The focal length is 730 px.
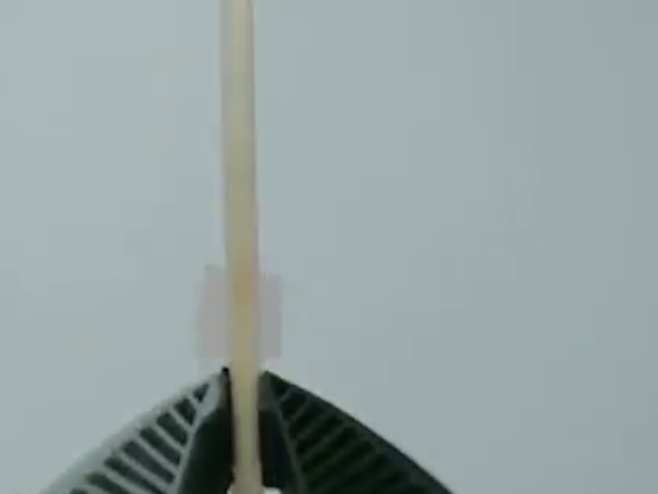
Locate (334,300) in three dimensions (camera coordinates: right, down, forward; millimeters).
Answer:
(4, 34, 465)

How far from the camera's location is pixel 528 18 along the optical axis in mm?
546

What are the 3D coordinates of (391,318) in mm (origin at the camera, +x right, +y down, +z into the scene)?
(41, 46, 477)

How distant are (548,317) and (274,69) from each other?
252mm

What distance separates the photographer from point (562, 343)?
0.519 meters

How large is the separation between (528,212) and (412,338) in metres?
0.127

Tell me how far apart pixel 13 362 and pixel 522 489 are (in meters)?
0.330

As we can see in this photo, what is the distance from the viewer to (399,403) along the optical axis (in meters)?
0.471

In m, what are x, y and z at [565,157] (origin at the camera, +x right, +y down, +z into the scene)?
(0.171, -0.065, 0.541)

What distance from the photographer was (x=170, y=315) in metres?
0.425

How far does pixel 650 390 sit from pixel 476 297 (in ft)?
0.508

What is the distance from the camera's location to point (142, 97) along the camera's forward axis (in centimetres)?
43.7

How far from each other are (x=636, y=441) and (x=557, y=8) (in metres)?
0.318

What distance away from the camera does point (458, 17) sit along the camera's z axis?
0.526 metres

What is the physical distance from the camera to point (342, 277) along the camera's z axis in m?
0.469

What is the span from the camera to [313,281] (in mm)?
462

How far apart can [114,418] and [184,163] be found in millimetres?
153

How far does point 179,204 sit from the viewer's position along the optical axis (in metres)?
0.436
